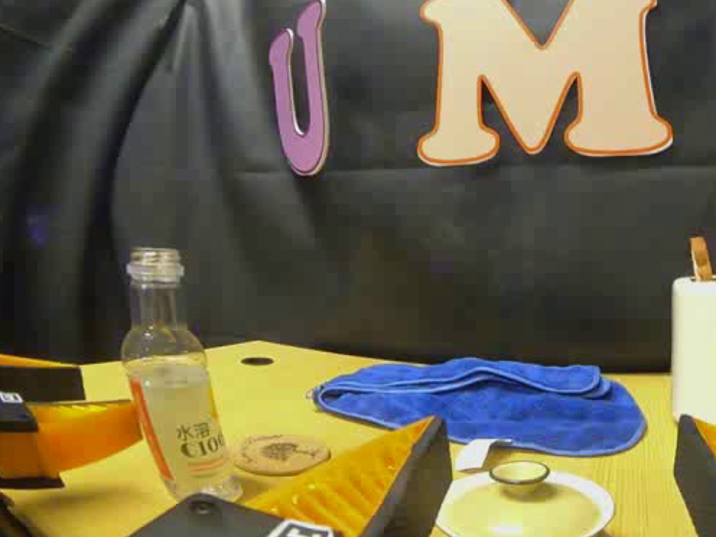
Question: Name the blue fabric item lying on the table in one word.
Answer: Towel

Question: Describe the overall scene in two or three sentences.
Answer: Several household items, including an open bottle, a folded cloth and a pale lid with a knob, sit on a light wooden table. A dark sheet hangs behind them with large decorative letters on it. Orange and black gripper parts show along the lower edges of the view.

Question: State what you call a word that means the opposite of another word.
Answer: An antonym

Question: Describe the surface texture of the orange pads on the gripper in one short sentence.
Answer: The orange pads have a ridged texture.

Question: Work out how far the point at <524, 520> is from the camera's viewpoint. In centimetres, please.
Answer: 17.6

